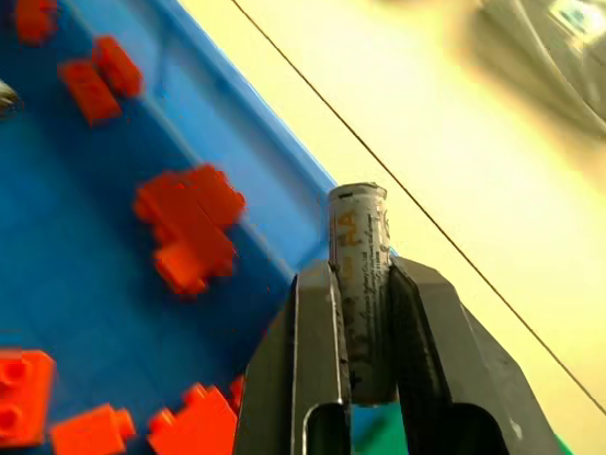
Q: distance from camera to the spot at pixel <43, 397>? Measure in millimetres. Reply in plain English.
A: Approximately 142 millimeters.
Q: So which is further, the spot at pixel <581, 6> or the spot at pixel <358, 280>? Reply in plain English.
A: The spot at pixel <581, 6> is more distant.
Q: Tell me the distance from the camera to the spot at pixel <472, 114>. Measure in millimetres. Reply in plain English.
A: 324 millimeters from the camera.
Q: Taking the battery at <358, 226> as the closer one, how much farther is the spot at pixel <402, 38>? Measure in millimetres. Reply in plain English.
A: 237 millimeters.
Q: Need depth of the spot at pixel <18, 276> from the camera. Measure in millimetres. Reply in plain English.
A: It's 164 millimeters away.
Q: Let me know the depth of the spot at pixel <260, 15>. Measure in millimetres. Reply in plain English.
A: It's about 289 millimeters away.
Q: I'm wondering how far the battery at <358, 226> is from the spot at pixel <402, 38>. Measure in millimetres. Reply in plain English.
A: About 284 millimeters.
